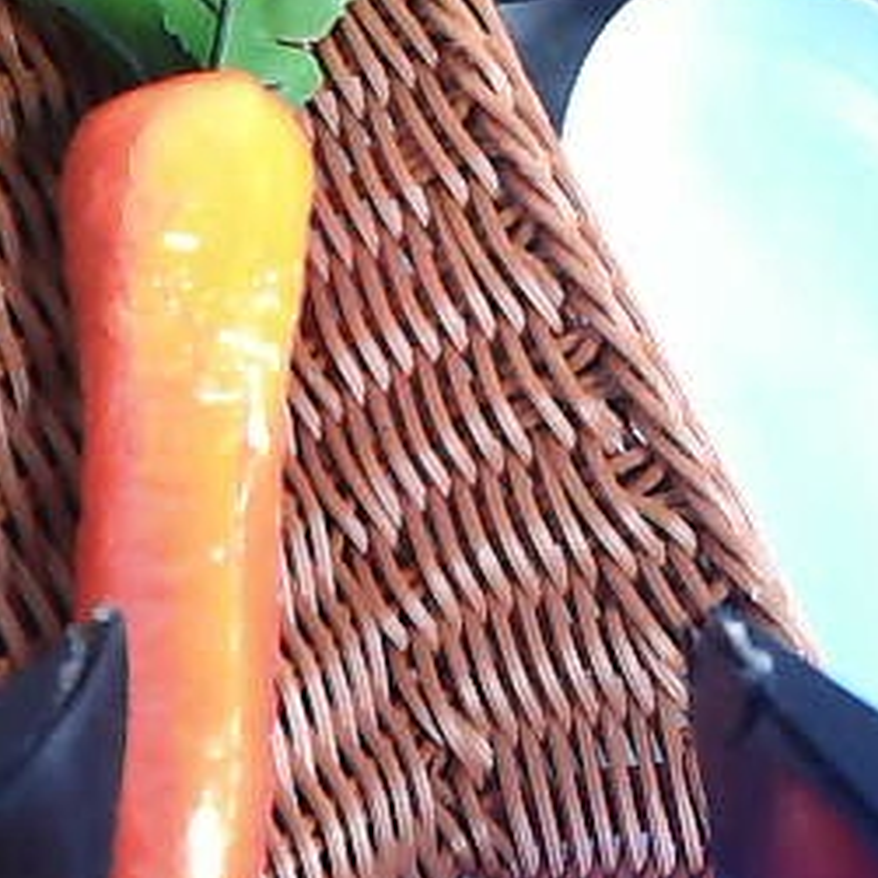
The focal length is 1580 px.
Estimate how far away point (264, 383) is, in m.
0.232
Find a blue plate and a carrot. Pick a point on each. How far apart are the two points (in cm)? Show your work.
Blue plate: pixel (834, 222), depth ≈ 40.1 cm
Carrot: pixel (190, 169), depth ≈ 23.0 cm
Offset across the image ≈ 13.8 cm
Depth offset = 40.1 - 23.0 = 17.1 cm
Distance = √(offset across the image² + depth offset²) = √(13.8² + 17.1²) = 22.0 cm
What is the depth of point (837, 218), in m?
0.403
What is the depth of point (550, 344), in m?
0.256
